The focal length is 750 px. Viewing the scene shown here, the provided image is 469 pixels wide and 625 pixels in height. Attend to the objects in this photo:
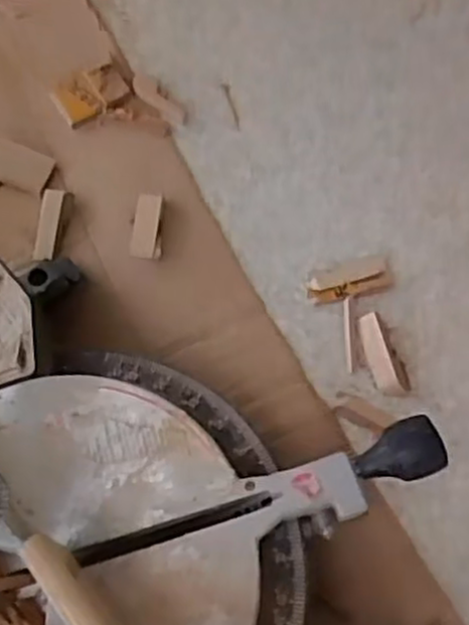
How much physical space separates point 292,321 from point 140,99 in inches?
10.72

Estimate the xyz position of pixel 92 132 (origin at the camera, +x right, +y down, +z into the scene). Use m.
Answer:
(-0.137, -0.173, 0.709)

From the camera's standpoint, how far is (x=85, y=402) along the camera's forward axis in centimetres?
51.8

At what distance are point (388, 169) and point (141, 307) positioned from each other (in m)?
0.261

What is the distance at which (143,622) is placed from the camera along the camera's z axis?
17.90 inches

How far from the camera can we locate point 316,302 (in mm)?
629

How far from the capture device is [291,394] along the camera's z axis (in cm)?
60.1

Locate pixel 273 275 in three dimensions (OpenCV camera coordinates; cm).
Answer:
(3.3, -3.2, 64.4)

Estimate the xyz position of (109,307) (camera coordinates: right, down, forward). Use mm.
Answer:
(-106, -4, 626)

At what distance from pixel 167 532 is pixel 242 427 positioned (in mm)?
94

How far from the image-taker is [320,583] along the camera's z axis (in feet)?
1.759

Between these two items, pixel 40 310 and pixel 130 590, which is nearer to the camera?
pixel 130 590

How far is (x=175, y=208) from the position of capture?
66.8 cm

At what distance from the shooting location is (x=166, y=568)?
470 mm

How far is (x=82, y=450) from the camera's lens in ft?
1.645

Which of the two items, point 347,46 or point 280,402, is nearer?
point 280,402

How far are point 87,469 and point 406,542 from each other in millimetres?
234

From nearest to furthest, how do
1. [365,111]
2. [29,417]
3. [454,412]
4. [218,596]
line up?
1. [218,596]
2. [29,417]
3. [454,412]
4. [365,111]

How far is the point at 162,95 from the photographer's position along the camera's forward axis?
2.364 feet

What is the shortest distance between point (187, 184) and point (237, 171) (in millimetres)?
47

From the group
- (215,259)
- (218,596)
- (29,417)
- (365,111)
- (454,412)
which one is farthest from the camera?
(365,111)

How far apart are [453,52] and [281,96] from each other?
7.00 inches

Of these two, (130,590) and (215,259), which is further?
(215,259)
